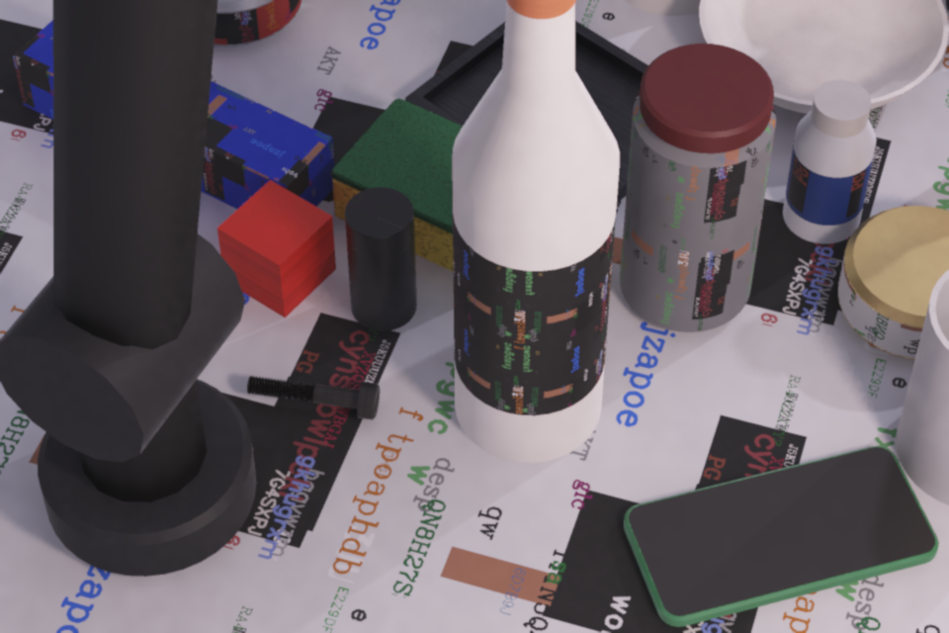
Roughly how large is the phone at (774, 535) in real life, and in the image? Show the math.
True size ~ 14.5 cm
Opposite edges: (641, 570), (916, 498)
Size in the image = sqrt((916 - 641)**2 + (570 - 498)**2) = 284 px
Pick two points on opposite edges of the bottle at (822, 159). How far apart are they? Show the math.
True size ~ 4.2 cm
Opposite edges: (792, 154), (870, 168)
Size in the image = sqrt((870 - 792)**2 + (168 - 154)**2) = 79 px
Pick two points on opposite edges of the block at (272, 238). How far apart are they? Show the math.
True size ~ 6.0 cm
Opposite edges: (241, 206), (317, 285)
Size in the image = sqrt((317 - 241)**2 + (285 - 206)**2) = 110 px
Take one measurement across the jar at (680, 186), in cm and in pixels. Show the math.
True size ~ 6.9 cm
Opposite edges: (627, 181), (764, 194)
Size in the image = sqrt((764 - 627)**2 + (194 - 181)**2) = 138 px
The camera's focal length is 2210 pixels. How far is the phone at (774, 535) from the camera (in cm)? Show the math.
Distance = focal length * true size / size in the image = 2210 * 14.5 / 284 = 112.8 cm
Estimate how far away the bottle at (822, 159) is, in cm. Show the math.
Distance = focal length * true size / size in the image = 2210 * 4.2 / 79 = 117.5 cm
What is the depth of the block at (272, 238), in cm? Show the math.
Distance = focal length * true size / size in the image = 2210 * 6.0 / 110 = 120.5 cm
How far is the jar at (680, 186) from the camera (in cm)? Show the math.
Distance = focal length * true size / size in the image = 2210 * 6.9 / 138 = 110.5 cm
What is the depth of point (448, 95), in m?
1.286
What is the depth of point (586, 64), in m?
1.302
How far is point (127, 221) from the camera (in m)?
0.894
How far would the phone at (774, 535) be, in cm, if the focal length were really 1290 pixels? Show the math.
Distance = focal length * true size / size in the image = 1290 * 14.5 / 284 = 65.9 cm
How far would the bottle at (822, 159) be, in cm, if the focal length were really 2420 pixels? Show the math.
Distance = focal length * true size / size in the image = 2420 * 4.2 / 79 = 128.7 cm
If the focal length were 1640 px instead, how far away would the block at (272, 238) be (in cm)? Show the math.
Distance = focal length * true size / size in the image = 1640 * 6.0 / 110 = 89.5 cm
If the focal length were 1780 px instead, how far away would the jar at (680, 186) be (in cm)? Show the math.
Distance = focal length * true size / size in the image = 1780 * 6.9 / 138 = 89.0 cm
